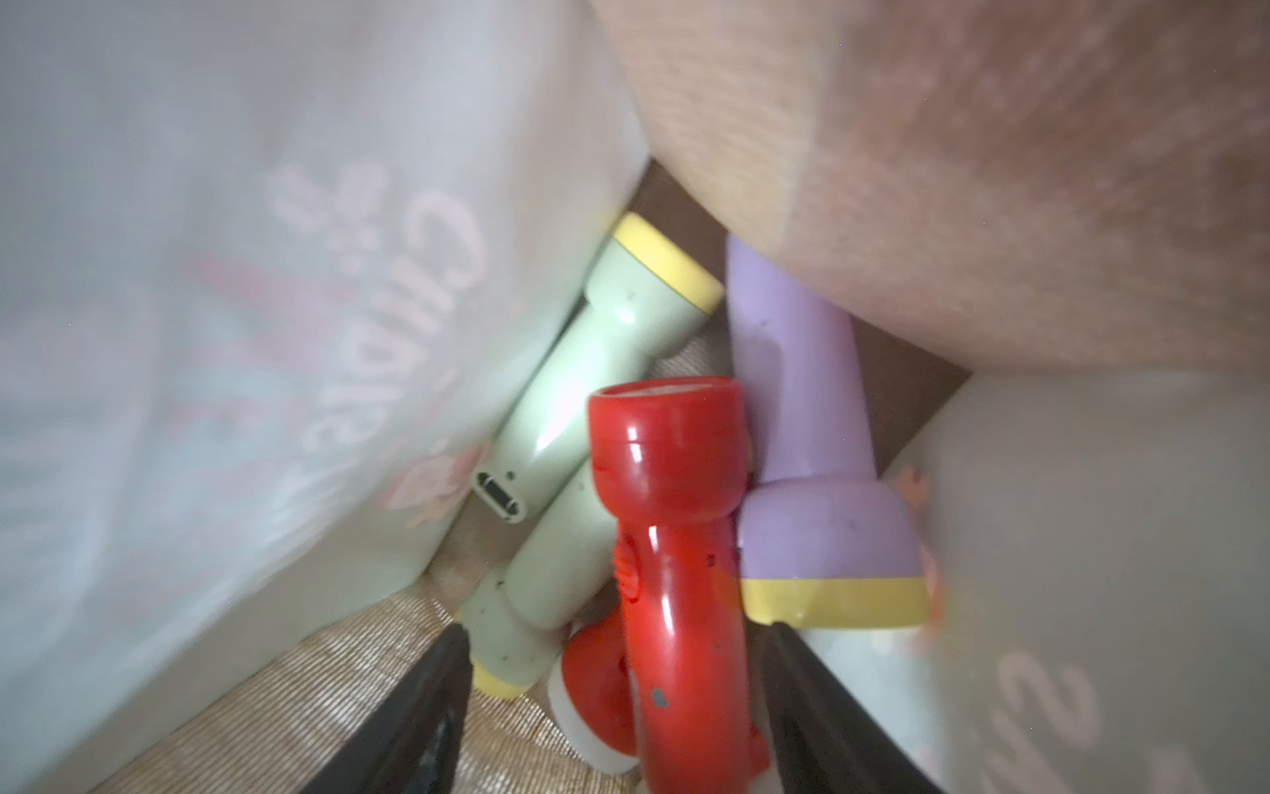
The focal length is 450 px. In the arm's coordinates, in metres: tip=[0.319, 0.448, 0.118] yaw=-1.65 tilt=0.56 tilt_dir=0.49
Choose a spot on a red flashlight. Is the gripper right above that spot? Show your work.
Red flashlight: pixel (666, 495)
Where the gripper would land: (645, 606)
Error right in the image ≈ 0.006 m
Error up in the image ≈ 0.029 m
Image right, in the arm's axes = (cos(yaw), sin(yaw)) = (cos(-1.65), sin(-1.65)) = (-0.079, -0.997)
Image up, in the arm's axes = (-sin(yaw), cos(yaw)) = (0.997, -0.079)
Move = error right × image right + error up × image up = 0.006 × (-0.079, -0.997) + 0.029 × (0.997, -0.079) = (0.028, -0.008) m
Goal = tip + move = (0.319, 0.448) + (0.028, -0.008) = (0.347, 0.440) m
Distance to move = √(0.028² + (-0.008)²) = 0.029 m
Lined up (within 0.02 m)? 0.029 ≥ 0.02, so no
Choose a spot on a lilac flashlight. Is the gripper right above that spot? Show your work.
Lilac flashlight: pixel (810, 427)
Where the gripper would land: (645, 606)
Error right in the image ≈ 0.041 m
Error up in the image ≈ 0.043 m
Image right, in the arm's axes = (cos(yaw), sin(yaw)) = (cos(-1.65), sin(-1.65)) = (-0.079, -0.997)
Image up, in the arm's axes = (-sin(yaw), cos(yaw)) = (0.997, -0.079)
Move = error right × image right + error up × image up = 0.041 × (-0.079, -0.997) + 0.043 × (0.997, -0.079) = (0.040, -0.044) m
Goal = tip + move = (0.319, 0.448) + (0.040, -0.044) = (0.359, 0.404) m
Distance to move = √(0.040² + (-0.044)²) = 0.059 m
Lined up (within 0.02 m)? 0.059 ≥ 0.02, so no
